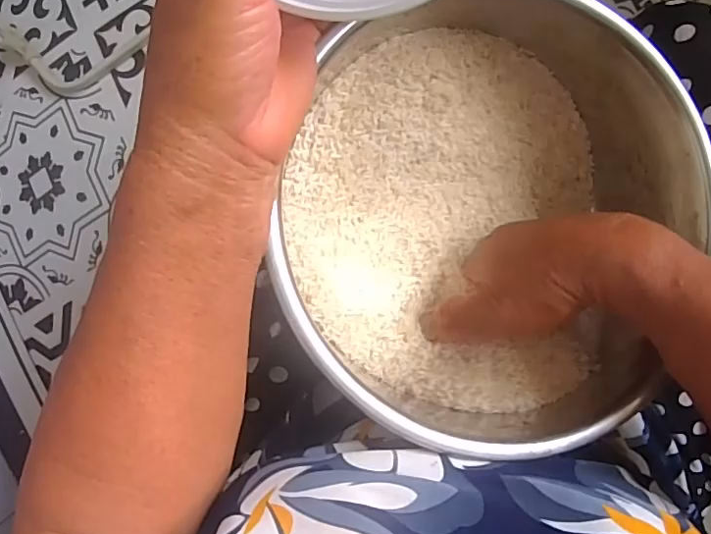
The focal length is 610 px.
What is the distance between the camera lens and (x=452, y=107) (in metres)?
0.340

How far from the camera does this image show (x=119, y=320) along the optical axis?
8.53 inches

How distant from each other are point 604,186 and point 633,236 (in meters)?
0.174

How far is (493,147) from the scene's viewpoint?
360mm

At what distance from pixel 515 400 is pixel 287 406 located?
14.9cm

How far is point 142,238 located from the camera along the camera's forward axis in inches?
8.28

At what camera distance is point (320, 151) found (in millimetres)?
327

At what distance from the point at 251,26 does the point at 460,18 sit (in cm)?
17.2

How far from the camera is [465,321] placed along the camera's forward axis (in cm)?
31.4

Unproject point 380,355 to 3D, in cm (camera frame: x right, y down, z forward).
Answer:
(1.4, 5.0, 34.3)

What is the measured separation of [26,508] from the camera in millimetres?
222

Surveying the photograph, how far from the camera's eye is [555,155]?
376 millimetres

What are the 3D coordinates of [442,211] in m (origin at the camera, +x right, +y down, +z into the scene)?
(0.052, -0.034, 0.363)

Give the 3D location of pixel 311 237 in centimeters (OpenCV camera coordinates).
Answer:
(-2.4, -1.6, 33.5)

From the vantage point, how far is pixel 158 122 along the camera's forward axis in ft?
0.669
